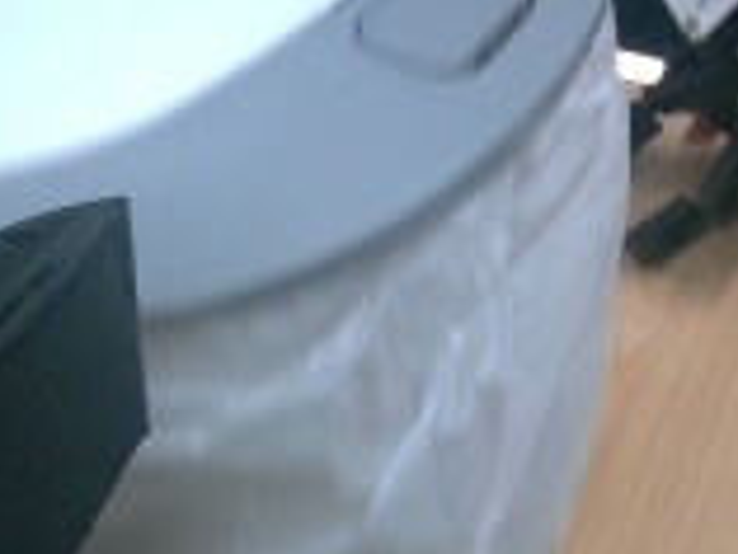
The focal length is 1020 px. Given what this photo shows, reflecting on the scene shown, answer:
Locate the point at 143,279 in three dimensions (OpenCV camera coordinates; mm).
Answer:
(-27, 0, 127)

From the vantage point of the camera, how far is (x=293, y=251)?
13.0 cm

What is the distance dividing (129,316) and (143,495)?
0.153ft

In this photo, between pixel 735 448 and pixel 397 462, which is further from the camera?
pixel 735 448

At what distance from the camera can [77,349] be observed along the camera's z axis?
8.6 centimetres

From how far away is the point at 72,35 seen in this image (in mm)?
158

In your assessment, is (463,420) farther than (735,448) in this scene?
No

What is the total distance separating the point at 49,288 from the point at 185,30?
8.6 cm

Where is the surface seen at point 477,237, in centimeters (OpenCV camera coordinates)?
(1.6, -0.6, 15.1)

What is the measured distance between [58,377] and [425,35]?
0.096m

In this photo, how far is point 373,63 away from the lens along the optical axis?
155mm

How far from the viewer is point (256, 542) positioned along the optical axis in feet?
0.467

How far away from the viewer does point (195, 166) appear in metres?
0.136

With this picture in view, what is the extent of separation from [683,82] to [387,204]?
40.2 centimetres

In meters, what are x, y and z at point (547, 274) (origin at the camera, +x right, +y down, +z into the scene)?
(0.032, -0.001, 0.181)

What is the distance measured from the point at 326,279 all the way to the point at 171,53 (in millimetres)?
47

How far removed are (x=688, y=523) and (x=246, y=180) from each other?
297mm

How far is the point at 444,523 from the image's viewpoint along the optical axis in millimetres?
159

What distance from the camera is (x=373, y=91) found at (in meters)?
0.150

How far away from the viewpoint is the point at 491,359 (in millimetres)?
160
